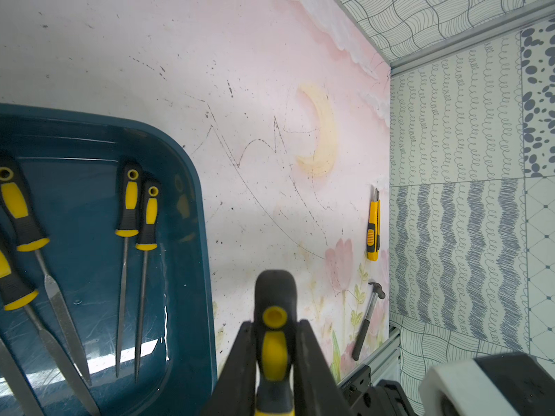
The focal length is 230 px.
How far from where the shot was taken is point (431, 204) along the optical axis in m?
0.653

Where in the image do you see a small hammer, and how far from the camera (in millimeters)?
(368, 317), 542 millimeters

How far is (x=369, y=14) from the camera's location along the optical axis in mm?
540

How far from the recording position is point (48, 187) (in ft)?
0.570

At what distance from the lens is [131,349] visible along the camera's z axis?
0.702 feet

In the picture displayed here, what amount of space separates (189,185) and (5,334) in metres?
0.156

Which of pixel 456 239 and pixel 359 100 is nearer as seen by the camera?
pixel 359 100

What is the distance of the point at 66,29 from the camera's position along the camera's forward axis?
0.597 feet

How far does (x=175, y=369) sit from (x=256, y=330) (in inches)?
7.74

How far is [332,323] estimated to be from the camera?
1.481 feet

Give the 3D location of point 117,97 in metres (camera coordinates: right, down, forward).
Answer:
(-0.145, -0.093, 0.207)

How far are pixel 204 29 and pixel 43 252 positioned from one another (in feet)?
0.855

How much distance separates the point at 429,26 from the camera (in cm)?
57.3

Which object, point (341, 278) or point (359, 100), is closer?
point (341, 278)

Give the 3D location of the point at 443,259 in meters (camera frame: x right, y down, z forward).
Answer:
(0.438, 0.128, 0.629)

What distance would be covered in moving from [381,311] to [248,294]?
453mm

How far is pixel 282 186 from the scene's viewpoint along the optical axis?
35.7cm

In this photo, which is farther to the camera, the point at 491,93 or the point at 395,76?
the point at 395,76
